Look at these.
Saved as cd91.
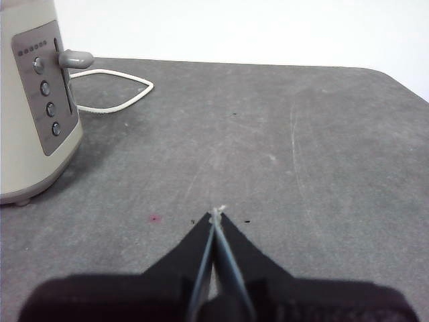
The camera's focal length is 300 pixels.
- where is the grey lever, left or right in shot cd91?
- left
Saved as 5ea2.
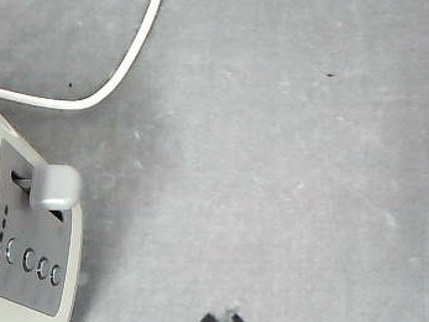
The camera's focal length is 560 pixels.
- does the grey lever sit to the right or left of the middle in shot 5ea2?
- left
